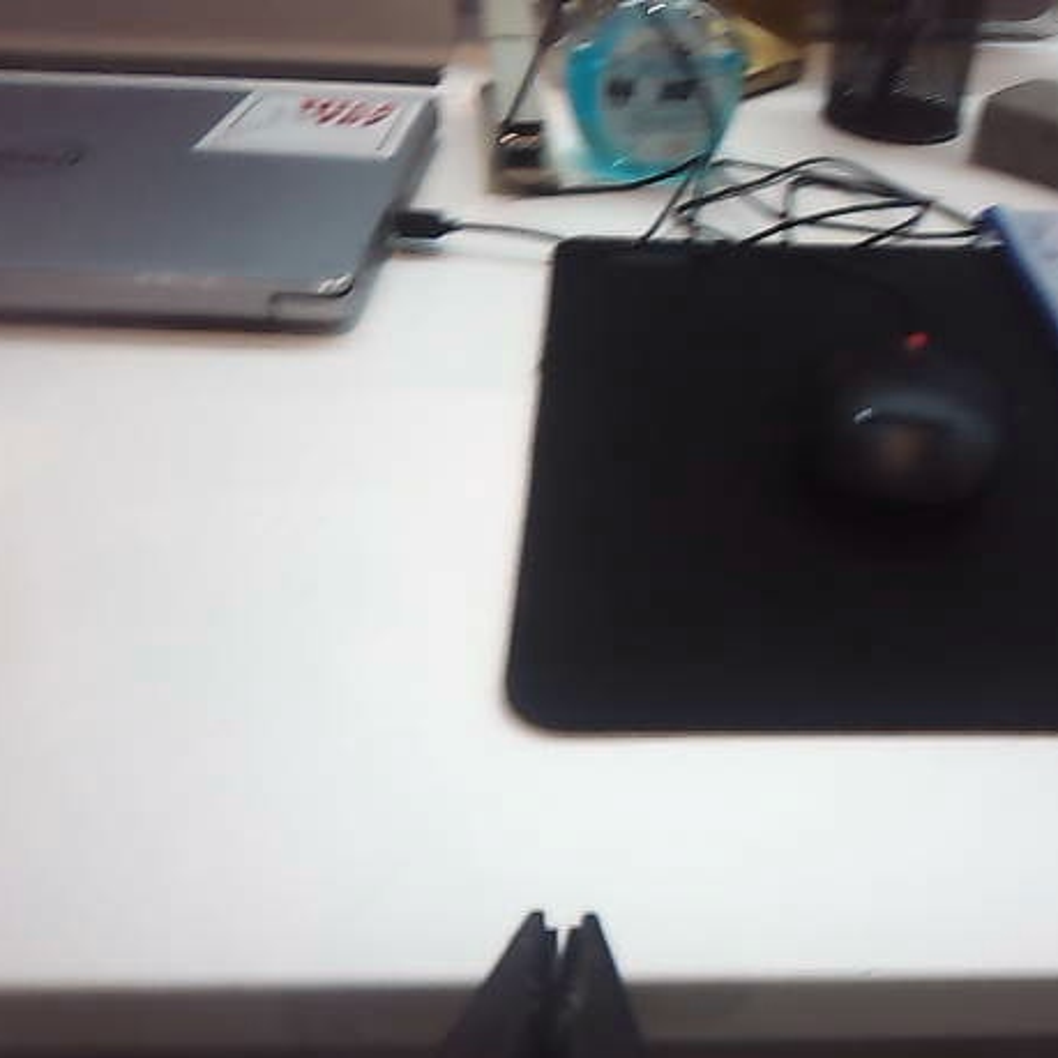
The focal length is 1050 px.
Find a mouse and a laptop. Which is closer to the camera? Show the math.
Mouse: at (909, 427), depth: about 31.1 cm
Laptop: at (180, 190), depth: about 44.4 cm
Compare the depths: 31.1 < 44.4
Closer: mouse
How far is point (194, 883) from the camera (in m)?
0.22
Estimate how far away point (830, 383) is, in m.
0.34
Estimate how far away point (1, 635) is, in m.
0.27
